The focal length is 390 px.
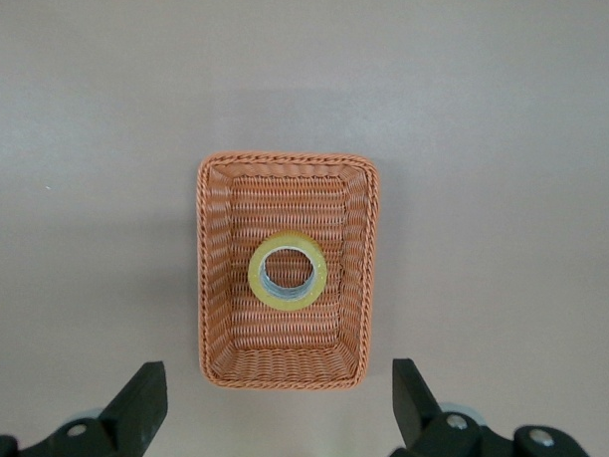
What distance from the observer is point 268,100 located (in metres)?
0.548

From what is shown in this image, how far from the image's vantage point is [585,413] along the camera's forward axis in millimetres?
632

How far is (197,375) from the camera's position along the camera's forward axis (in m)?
0.618

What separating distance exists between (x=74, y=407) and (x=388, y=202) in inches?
23.66

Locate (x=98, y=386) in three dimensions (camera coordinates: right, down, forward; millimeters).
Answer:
(-334, 256, 619)

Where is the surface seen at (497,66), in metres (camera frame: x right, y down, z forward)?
(0.273, -0.230, 0.539)

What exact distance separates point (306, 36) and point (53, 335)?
59.7 cm

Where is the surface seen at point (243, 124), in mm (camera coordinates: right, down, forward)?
(-88, -149, 553)

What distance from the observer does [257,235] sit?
581 mm

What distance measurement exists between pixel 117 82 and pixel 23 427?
0.576m

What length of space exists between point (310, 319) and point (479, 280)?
0.268m

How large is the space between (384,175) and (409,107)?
0.103 metres

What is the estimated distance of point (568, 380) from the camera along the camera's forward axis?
0.622 meters

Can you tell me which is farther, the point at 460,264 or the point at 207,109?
the point at 460,264

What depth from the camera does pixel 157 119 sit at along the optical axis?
55.2 cm

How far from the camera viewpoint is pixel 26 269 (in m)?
0.589

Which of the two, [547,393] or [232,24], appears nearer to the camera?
[232,24]

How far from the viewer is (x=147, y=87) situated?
0.544 m

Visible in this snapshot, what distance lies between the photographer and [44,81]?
54.3 cm

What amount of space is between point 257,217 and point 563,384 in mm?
566

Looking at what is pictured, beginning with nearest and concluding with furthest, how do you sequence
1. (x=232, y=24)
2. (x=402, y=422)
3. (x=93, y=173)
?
1. (x=402, y=422)
2. (x=232, y=24)
3. (x=93, y=173)

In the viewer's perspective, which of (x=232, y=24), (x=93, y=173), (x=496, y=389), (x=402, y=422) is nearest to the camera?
(x=402, y=422)

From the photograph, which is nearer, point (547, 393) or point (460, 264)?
point (460, 264)
